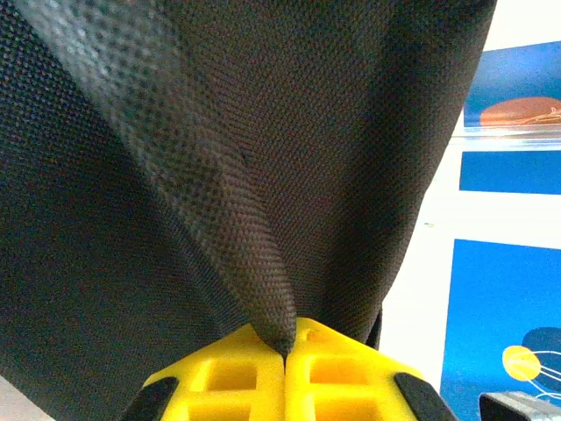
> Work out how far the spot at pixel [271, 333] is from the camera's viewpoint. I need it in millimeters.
73 mm
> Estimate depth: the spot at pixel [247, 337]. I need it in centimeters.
8.1 cm
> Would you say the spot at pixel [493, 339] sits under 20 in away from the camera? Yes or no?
No
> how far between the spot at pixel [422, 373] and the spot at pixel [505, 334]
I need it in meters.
0.181 m
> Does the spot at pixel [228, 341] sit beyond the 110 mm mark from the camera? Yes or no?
No
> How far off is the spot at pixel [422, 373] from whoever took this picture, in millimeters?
717 mm
